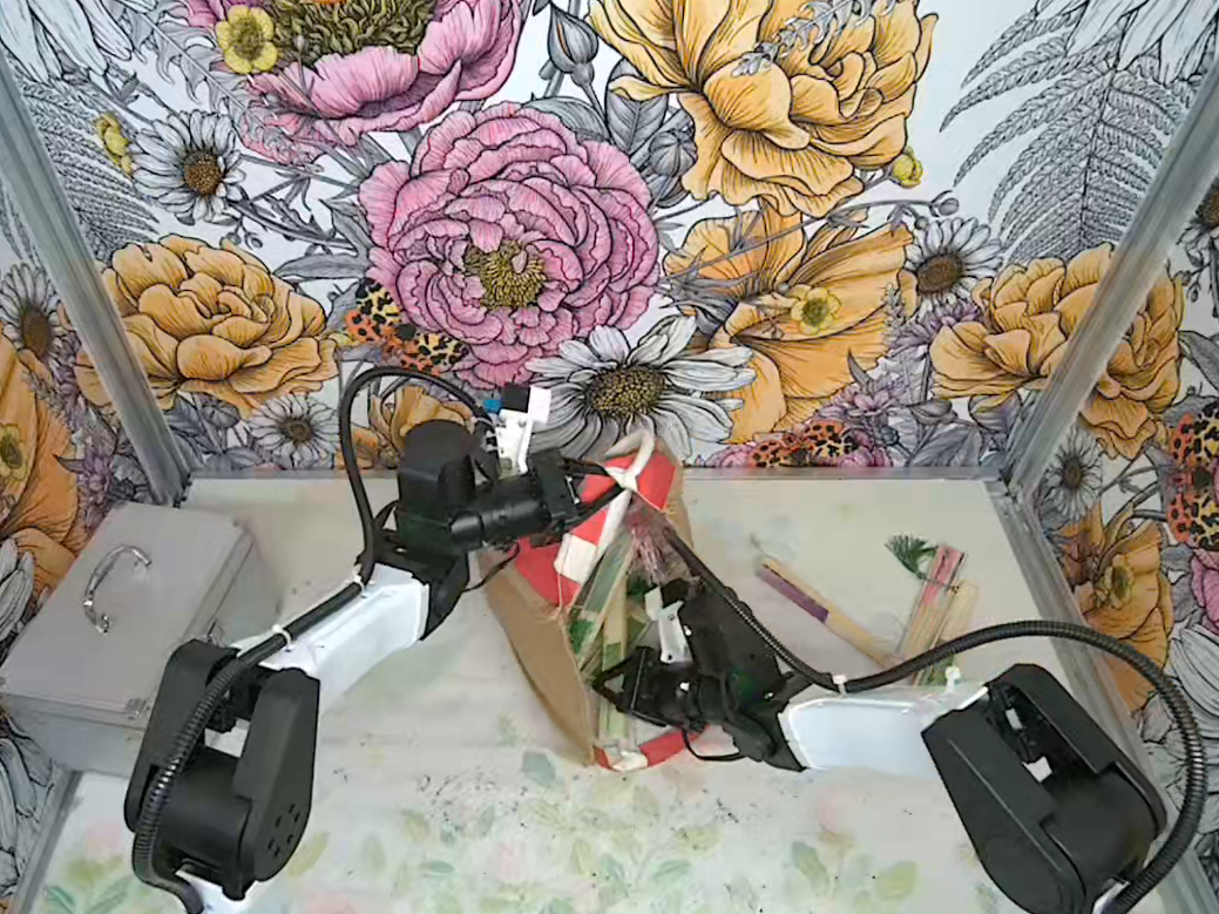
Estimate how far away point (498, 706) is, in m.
1.004
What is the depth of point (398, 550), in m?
0.743
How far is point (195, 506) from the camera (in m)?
1.209
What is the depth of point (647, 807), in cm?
92.9
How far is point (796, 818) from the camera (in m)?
0.929
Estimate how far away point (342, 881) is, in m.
0.875
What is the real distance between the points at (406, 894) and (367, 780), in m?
0.134
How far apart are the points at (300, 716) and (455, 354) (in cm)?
69.6
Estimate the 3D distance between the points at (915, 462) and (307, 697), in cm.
102.7
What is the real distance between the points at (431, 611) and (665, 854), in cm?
37.5
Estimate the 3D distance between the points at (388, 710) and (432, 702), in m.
0.049
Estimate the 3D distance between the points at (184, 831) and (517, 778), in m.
0.475
